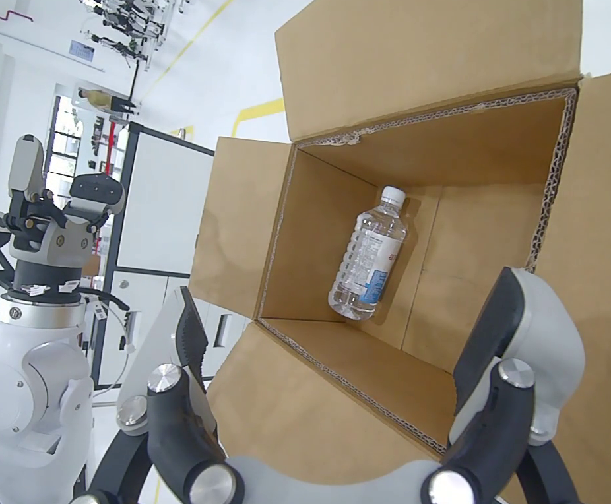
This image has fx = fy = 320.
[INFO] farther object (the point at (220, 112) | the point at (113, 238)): the point at (220, 112)
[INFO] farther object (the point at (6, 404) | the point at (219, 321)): the point at (219, 321)
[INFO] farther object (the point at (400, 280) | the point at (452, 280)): the point at (400, 280)
